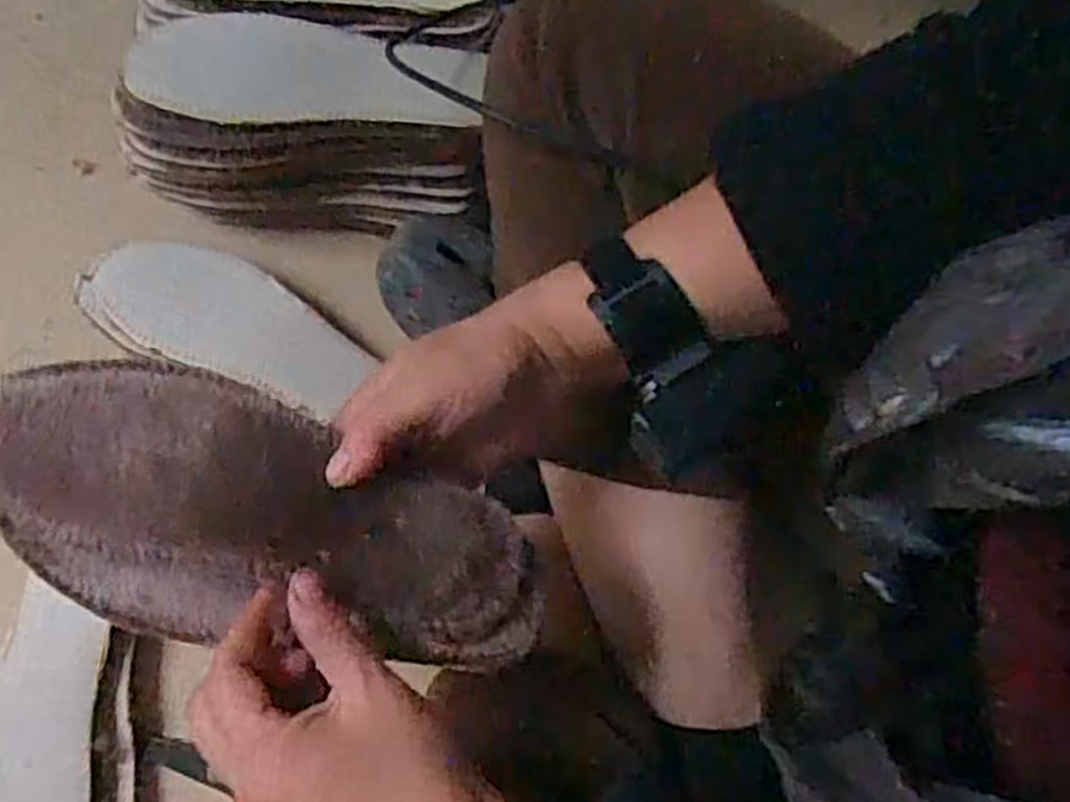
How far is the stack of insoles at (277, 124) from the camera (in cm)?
65.0
